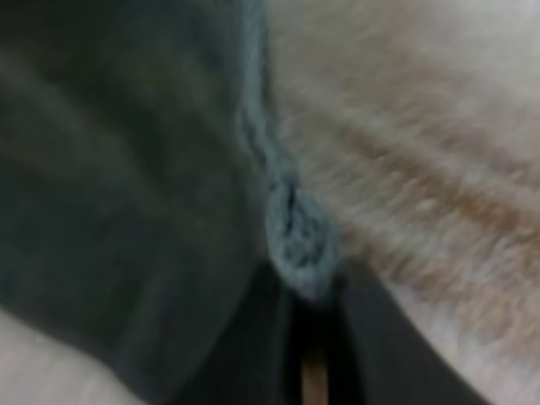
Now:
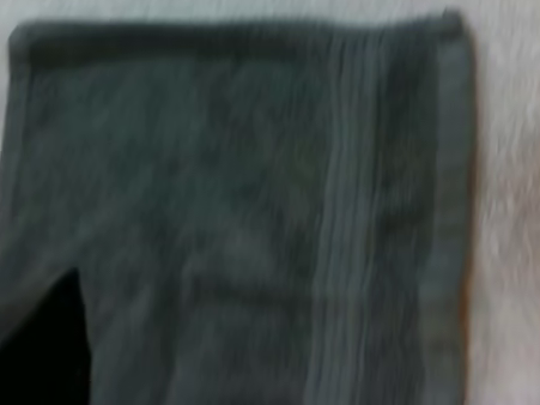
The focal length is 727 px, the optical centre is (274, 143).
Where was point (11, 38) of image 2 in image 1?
out of view
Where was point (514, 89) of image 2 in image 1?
out of view
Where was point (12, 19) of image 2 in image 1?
out of view
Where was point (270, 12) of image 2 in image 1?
out of view
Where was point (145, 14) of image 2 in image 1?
out of view
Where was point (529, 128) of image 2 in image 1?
out of view
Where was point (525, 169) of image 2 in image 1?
out of view
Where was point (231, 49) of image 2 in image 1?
out of view
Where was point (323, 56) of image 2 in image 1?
out of view
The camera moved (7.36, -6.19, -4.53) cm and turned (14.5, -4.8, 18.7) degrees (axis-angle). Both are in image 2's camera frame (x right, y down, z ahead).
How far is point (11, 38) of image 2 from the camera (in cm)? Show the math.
In image 1: out of view, so can't triangulate
Estimated depth ≈ 49.5 cm
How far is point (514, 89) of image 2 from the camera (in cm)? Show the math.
In image 1: out of view, so can't triangulate
Estimated depth ≈ 35.8 cm
